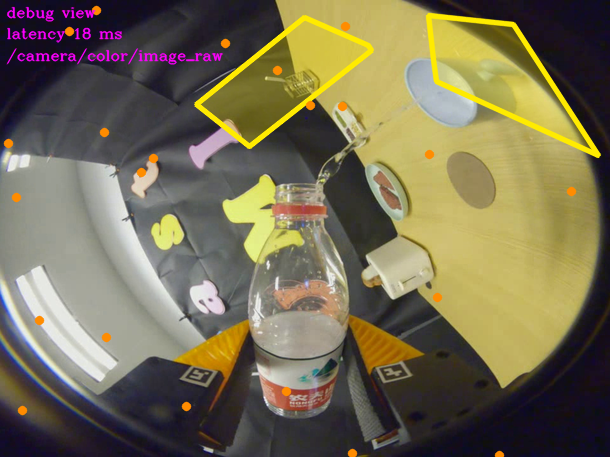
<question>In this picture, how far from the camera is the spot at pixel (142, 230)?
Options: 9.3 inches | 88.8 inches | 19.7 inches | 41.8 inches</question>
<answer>41.8 inches</answer>
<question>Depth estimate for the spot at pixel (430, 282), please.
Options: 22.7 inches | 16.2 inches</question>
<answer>22.7 inches</answer>
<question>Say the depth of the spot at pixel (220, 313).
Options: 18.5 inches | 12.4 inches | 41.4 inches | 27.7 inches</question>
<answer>41.4 inches</answer>
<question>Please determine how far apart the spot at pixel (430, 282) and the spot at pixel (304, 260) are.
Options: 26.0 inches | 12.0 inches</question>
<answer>26.0 inches</answer>
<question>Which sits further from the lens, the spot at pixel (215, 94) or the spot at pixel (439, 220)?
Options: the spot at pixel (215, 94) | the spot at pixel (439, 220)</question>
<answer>the spot at pixel (215, 94)</answer>
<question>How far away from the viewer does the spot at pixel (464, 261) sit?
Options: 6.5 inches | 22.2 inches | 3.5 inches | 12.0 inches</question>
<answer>12.0 inches</answer>
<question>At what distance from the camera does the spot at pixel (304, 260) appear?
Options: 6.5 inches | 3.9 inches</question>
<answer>3.9 inches</answer>
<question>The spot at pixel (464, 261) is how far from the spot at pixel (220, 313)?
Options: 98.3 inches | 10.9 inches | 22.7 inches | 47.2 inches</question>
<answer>47.2 inches</answer>
